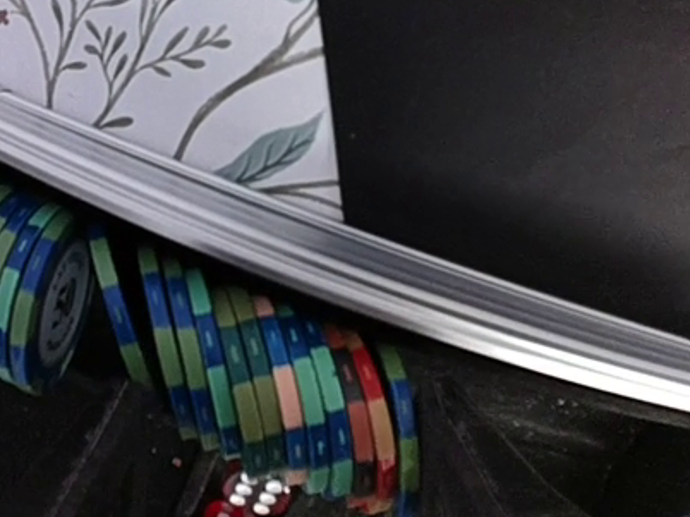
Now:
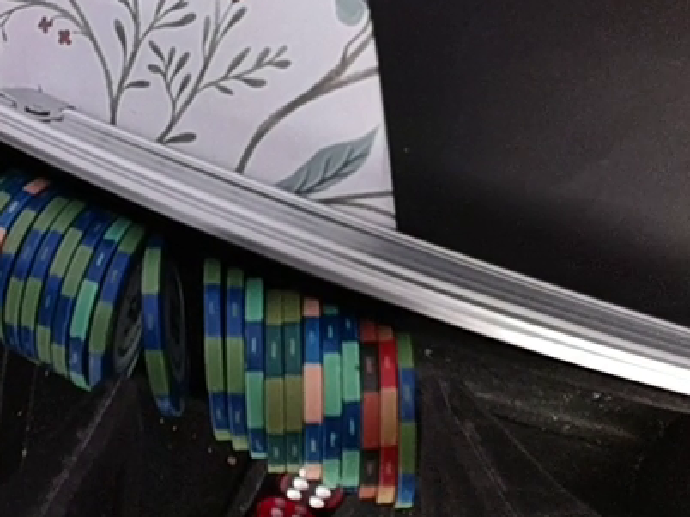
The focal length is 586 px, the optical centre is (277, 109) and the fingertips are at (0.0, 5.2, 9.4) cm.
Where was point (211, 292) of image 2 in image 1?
[152, 283]
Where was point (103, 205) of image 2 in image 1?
[31, 190]
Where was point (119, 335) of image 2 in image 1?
[45, 327]
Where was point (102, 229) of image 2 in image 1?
[26, 214]
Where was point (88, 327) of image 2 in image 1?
[9, 317]
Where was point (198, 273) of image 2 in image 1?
[133, 263]
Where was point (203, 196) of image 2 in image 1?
[145, 190]
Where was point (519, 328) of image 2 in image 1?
[490, 338]
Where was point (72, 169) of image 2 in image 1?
[5, 157]
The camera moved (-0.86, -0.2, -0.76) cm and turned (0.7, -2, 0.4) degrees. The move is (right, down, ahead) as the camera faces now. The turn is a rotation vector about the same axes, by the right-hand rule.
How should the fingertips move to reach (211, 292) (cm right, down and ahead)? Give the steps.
Same point in image 1: (152, 283)
Lens distortion: too large to triangulate
Depth ≈ 9.9 cm
Right of the camera = (x - centre x) · depth / focal length = (211 - 277) · 9.9 / 586 = -1.1 cm
Down from the camera = (y - centre y) · depth / focal length = (292 - 109) · 9.9 / 586 = 3.1 cm
From the fingertips = (right, down, depth) - fingertips = (-1.1, 3.1, 9.9) - (0.0, 5.2, 9.4) = (-1.1, -2.1, 0.5) cm
Between the fingers? maybe
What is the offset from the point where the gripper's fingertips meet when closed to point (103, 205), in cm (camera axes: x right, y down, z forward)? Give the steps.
Same point in image 1: (31, 190)
Lens distortion: too large to triangulate
Depth ≈ 11.4 cm
Right of the camera = (x - centre x) · depth / focal length = (103 - 277) · 11.4 / 586 = -3.4 cm
Down from the camera = (y - centre y) · depth / focal length = (205 - 109) · 11.4 / 586 = 1.9 cm
From the fingertips = (right, down, depth) - fingertips = (-3.4, 1.9, 11.4) - (0.0, 5.2, 9.4) = (-3.4, -3.3, 2.0) cm
Between the fingers? no
